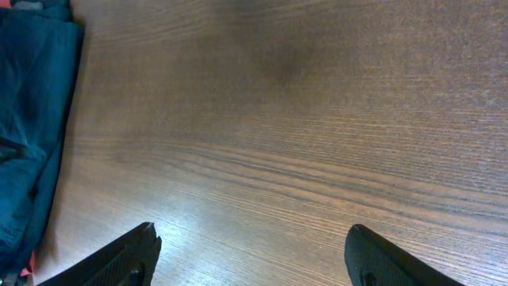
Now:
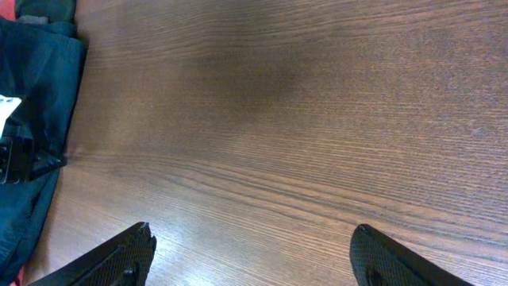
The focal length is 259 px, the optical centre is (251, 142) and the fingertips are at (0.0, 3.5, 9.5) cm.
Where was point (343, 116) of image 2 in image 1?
[348, 92]
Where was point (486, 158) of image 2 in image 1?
[501, 130]
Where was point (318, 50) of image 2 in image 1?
[322, 23]
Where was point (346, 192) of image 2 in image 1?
[352, 171]
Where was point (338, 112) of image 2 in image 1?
[342, 88]
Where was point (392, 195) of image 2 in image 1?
[400, 172]
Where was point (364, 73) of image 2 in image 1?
[371, 46]
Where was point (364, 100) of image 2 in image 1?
[371, 74]
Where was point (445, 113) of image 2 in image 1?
[458, 84]
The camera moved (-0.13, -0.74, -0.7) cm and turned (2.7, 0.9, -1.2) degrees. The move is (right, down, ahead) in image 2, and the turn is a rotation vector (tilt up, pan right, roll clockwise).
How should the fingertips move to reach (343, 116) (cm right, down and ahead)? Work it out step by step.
Match in image 1: (348, 92)
Lens distortion: small
Without the rotation = (348, 92) rotated by (-2.7, -0.9, 1.2) degrees = (344, 107)
Shift in y = 107 − 116 = -9 px, too small to triangulate
Estimated depth ≈ 23.1 cm
Right of the camera = (x − centre x) × depth / focal length = (343 − 251) × 23.1 / 259 = 8.2 cm
Down from the camera = (y − centre y) × depth / focal length = (116 − 142) × 23.1 / 259 = -2.3 cm
From the fingertips = (right, down, depth) − fingertips = (8.2, -2.3, 23.1) − (0.0, 3.5, 9.5) = (8.2, -5.8, 13.6) cm
Would closing now pinch that exact spot? no
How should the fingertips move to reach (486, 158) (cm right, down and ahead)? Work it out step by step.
Match in image 1: (501, 130)
Lens distortion: small
Without the rotation = (501, 130) rotated by (-2.7, -0.9, 1.2) degrees = (493, 147)
Shift in y = 147 − 158 = -11 px
Pixels from centre = 147 − 142 = 5 px
Depth = (focal length × move down − pixels from centre × move ahead) / shift = (259 × (-0.74) − 5 × (-0.7)) / (-11) = (-191.66 − (-3.5)) / (-11) = -188.16 / (-11) = 17.1 cm
Right of the camera ≈ 15.7 cm
Down from the camera ≈ 1.1 cm
From the fingertips = (right, down, depth) − fingertips = (15.7, 1.1, 17.1) − (0.0, 3.5, 9.5) = (15.7, -2.4, 7.6) cm
Would closing now pinch that exact spot? no
